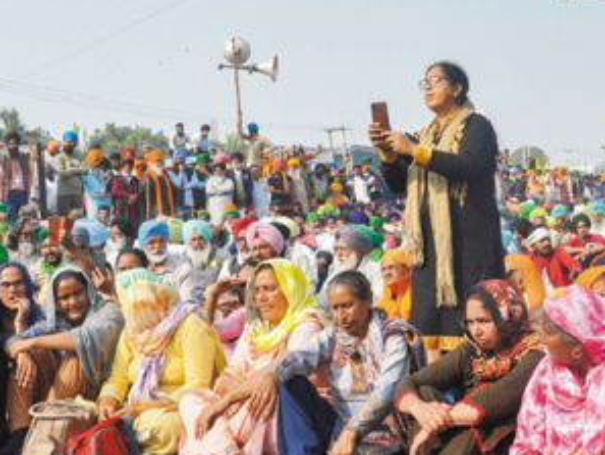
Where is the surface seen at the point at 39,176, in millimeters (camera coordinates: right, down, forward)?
(-3783, -737, 13636)

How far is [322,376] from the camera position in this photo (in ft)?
15.0

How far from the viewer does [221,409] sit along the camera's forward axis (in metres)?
4.53

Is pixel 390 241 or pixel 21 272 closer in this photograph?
pixel 21 272

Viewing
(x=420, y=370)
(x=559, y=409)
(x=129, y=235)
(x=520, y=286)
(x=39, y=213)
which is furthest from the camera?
(x=39, y=213)

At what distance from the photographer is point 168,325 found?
5.01 metres

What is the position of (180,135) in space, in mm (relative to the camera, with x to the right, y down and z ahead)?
(-2431, -1827, 18765)

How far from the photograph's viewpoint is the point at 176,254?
9410 millimetres

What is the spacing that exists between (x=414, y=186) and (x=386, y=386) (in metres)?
0.94

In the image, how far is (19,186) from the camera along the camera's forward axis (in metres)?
12.7

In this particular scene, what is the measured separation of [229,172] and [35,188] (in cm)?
290

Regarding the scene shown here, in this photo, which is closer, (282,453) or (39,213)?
(282,453)

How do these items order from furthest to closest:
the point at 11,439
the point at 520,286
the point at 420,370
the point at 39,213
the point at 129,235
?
the point at 39,213, the point at 129,235, the point at 520,286, the point at 11,439, the point at 420,370

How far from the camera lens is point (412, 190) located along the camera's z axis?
4.46 meters

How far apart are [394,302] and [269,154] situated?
1099 cm

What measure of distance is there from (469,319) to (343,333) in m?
0.81

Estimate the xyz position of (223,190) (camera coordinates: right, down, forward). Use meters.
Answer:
(-1.21, -0.56, 14.38)

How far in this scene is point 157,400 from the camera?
497cm

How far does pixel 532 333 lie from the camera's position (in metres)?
3.81

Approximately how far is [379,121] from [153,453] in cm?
201

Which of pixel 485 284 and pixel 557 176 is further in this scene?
pixel 557 176

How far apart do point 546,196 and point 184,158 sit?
14.5 meters

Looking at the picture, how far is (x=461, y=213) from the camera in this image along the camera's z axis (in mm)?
4336
